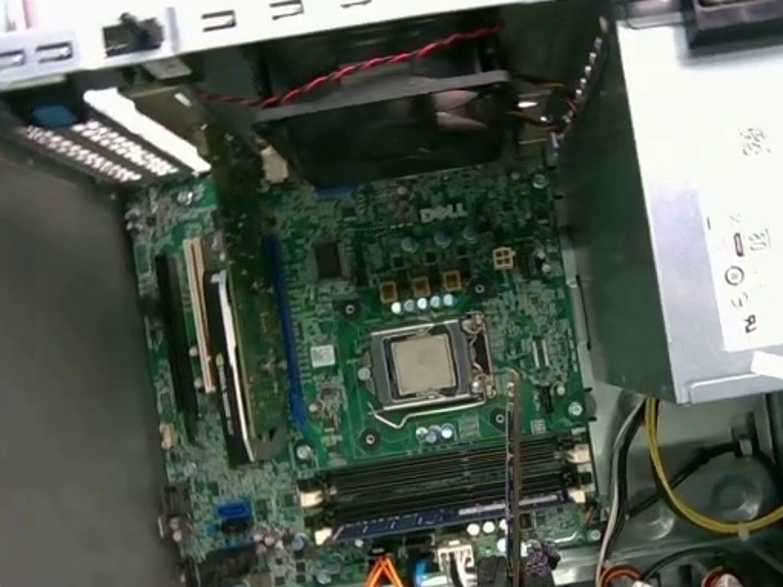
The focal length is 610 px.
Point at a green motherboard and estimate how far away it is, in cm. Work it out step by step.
Position in the image: (343, 337)
Opposite edges: (152, 380), (573, 332)
Apparent span = √((573 − 152)² + (380 − 332)²) = 424 px
Actual span ≈ 24.3 cm
Distance from the camera = focal length × actual span / apparent span = 610 × 24.3 / 424 = 35.0 cm
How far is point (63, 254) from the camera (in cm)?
29.3
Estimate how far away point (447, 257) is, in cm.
34.8
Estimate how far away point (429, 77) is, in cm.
20.6
